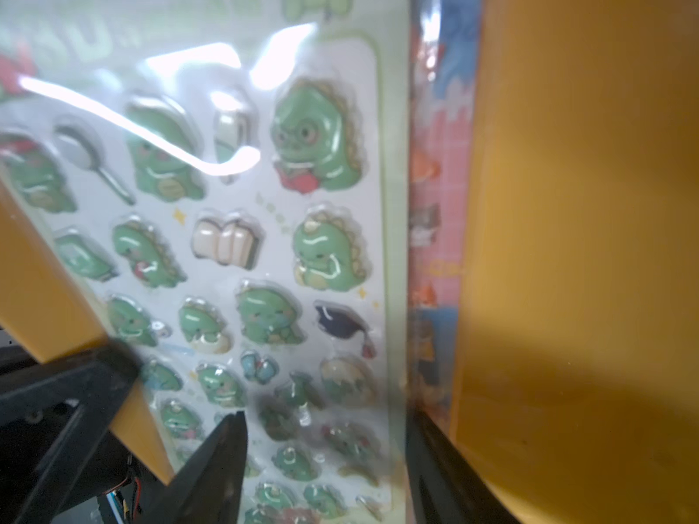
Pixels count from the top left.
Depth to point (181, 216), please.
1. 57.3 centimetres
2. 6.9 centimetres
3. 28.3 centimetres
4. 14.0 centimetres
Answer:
2
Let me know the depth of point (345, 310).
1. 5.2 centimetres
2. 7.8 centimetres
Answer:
2
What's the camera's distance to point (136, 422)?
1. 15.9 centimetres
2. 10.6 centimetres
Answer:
2
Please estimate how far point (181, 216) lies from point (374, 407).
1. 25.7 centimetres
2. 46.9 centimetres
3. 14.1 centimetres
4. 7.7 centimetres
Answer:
4
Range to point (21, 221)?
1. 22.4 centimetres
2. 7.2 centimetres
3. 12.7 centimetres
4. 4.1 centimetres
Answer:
2
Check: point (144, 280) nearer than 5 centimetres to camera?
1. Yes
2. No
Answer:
2
